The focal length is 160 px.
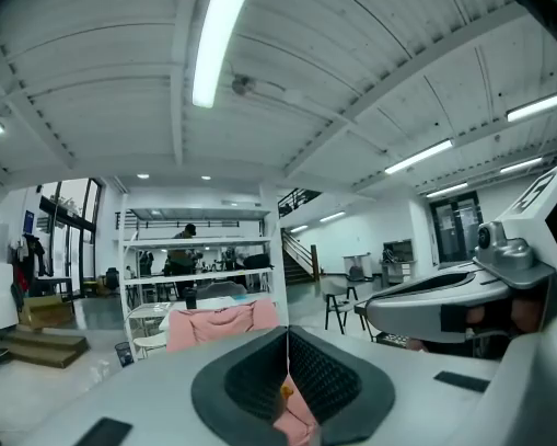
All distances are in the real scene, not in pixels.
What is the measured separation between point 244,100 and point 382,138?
2.22 m

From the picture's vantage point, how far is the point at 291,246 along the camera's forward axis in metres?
5.18

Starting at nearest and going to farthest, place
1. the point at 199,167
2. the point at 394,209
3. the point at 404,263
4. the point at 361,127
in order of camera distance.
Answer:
the point at 361,127, the point at 199,167, the point at 404,263, the point at 394,209

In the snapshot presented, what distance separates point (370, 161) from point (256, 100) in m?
2.53

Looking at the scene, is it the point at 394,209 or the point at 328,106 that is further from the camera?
the point at 394,209

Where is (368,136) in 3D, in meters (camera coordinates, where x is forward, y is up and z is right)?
(2.349, 1.437, 1.418)

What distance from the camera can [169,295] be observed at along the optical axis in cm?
355.4

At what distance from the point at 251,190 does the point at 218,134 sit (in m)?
1.39

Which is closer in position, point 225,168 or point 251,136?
point 251,136

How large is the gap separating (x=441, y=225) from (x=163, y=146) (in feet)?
24.89

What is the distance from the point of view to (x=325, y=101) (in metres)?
1.77

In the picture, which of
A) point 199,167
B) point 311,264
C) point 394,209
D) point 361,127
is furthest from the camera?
point 311,264

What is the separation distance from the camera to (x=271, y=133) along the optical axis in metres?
2.31

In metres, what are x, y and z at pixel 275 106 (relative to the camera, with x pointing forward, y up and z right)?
(1.844, 1.422, -0.054)

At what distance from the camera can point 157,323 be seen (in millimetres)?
2020

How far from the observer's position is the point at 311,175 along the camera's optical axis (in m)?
3.60

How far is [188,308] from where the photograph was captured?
995 millimetres

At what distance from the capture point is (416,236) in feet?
11.88

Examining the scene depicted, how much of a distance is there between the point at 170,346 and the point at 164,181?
3.12m

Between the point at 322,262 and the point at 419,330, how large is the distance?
5615 mm

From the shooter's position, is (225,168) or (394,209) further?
(394,209)

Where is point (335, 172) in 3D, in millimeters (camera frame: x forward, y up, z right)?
(3538, 1146, 1252)

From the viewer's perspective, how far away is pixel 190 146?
7.622ft
